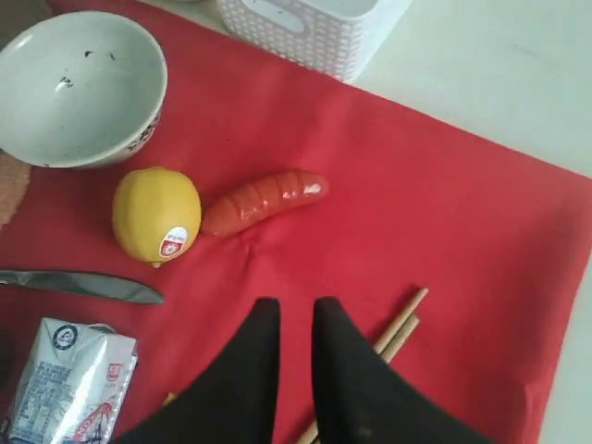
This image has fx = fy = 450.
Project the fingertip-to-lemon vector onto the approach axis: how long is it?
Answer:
6.5 inches.
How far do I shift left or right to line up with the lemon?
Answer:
3.3 inches left.
